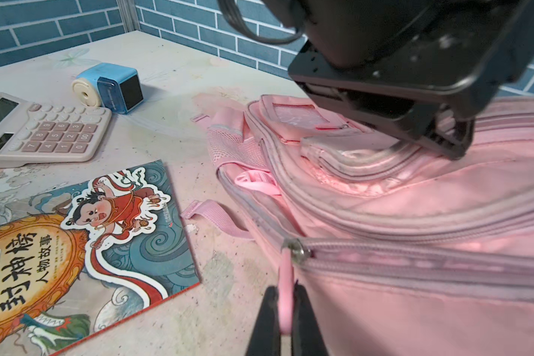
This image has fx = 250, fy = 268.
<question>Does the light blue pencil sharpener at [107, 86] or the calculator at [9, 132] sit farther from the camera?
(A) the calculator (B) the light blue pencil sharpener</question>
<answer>(B)</answer>
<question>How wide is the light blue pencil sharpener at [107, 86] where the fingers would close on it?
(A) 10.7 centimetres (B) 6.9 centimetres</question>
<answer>(B)</answer>
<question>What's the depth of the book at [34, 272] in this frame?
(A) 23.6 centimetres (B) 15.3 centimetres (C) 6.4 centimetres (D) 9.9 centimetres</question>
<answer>(A)</answer>
